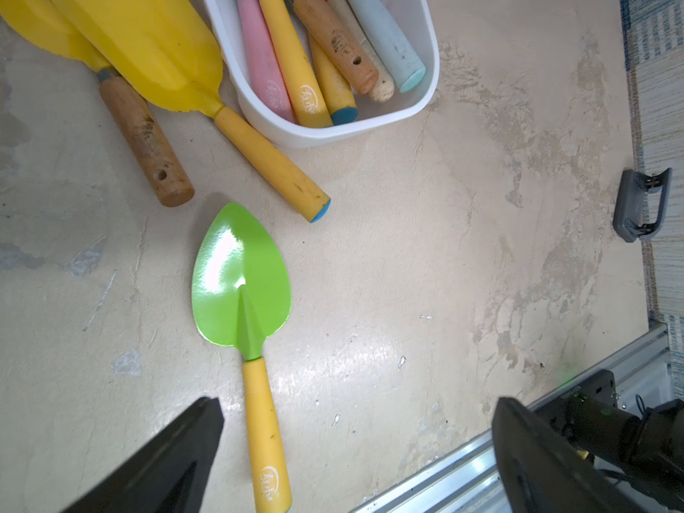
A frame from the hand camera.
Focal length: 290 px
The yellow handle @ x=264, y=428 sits 5.9 inches from the gripper's fingertips.
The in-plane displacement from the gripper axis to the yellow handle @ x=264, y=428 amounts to 2.7 inches to the left and 4.5 inches down.
